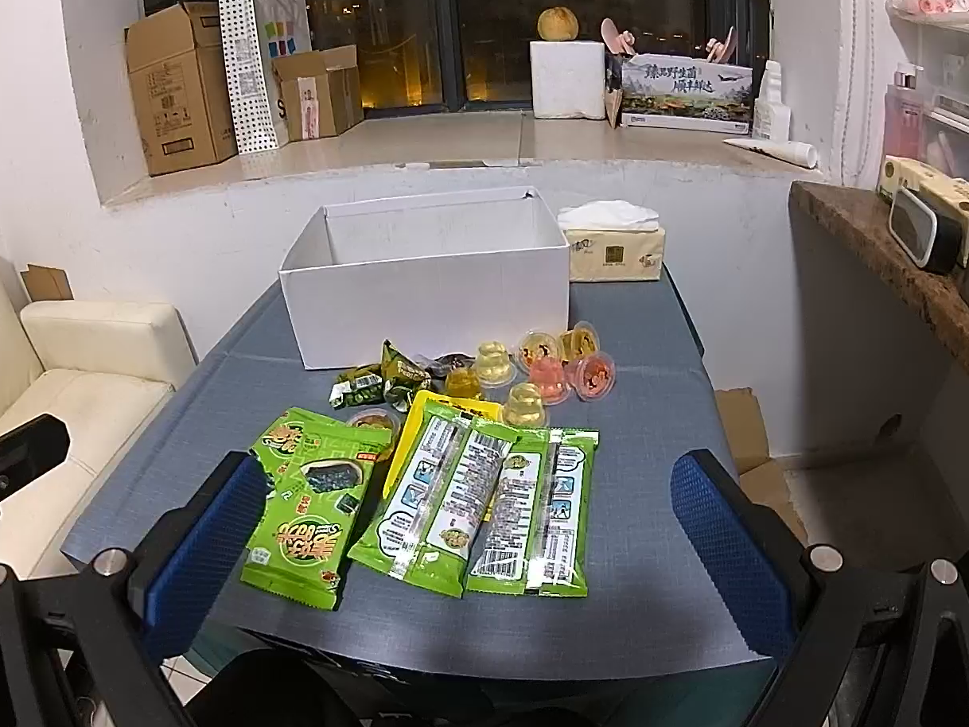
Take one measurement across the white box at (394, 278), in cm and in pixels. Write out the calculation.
True size ~ 27.9 cm
Opposite edges: (283, 291), (569, 260)
Apparent size = sqrt((569 - 283)**2 + (291 - 260)**2) = 288 px
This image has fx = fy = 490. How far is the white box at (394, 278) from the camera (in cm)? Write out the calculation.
Depth = focal length * true size / apparent size = 490 * 27.9 / 288 = 47.5 cm
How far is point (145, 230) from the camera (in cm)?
86.8
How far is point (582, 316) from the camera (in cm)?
56.4
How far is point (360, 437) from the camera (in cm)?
37.4
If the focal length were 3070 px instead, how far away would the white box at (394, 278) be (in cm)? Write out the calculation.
Depth = focal length * true size / apparent size = 3070 * 27.9 / 288 = 297.4 cm
